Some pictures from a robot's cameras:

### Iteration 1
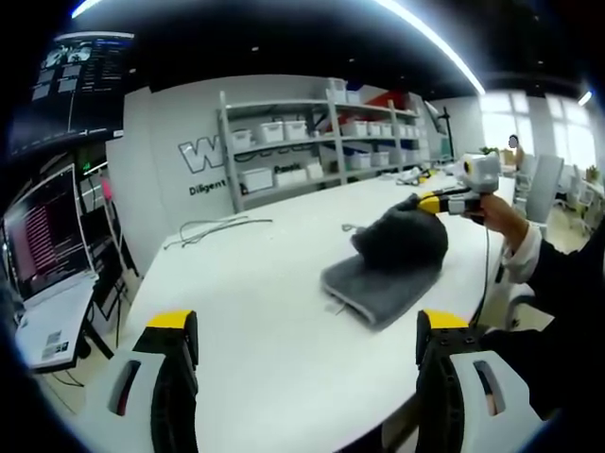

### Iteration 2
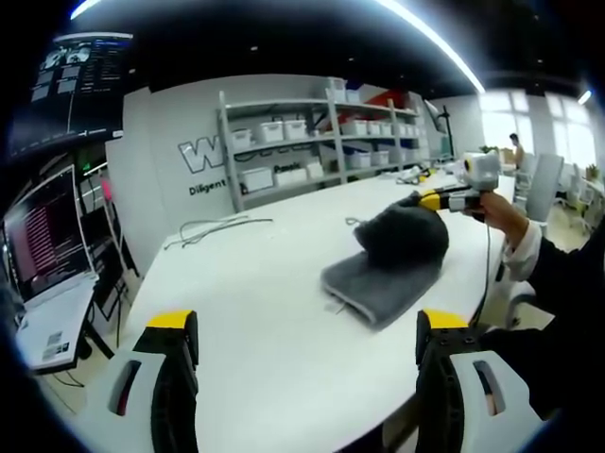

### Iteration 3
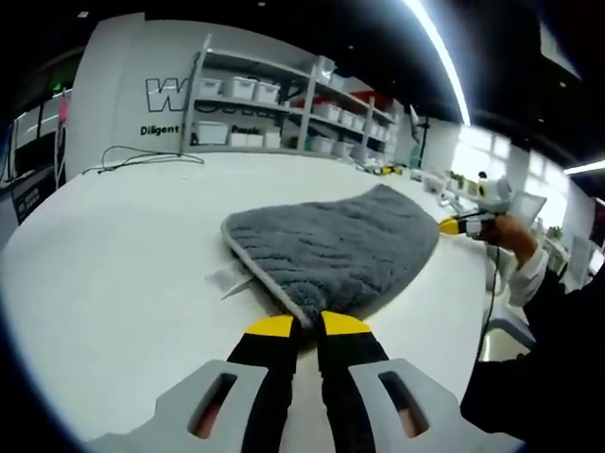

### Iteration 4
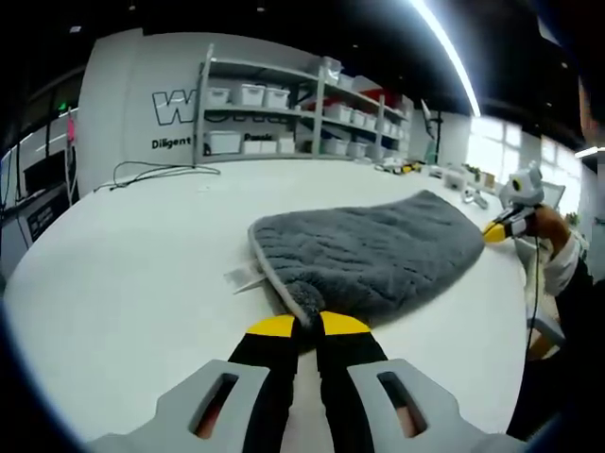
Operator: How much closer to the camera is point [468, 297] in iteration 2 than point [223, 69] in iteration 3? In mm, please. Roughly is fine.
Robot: 1660
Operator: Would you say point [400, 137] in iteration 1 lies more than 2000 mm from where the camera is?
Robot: Yes
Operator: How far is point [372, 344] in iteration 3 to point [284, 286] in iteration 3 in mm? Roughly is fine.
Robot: 73
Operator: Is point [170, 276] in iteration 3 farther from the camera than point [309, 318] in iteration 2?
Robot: No
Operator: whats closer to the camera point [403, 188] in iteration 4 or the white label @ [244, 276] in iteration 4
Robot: white label @ [244, 276] in iteration 4
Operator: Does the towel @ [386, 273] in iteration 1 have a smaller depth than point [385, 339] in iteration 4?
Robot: No
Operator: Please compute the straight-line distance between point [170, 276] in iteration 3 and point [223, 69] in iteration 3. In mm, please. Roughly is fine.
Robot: 2938
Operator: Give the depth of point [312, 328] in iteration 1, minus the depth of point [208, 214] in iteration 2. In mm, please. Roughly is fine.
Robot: -2313
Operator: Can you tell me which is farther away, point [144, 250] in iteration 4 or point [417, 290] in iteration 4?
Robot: point [144, 250] in iteration 4
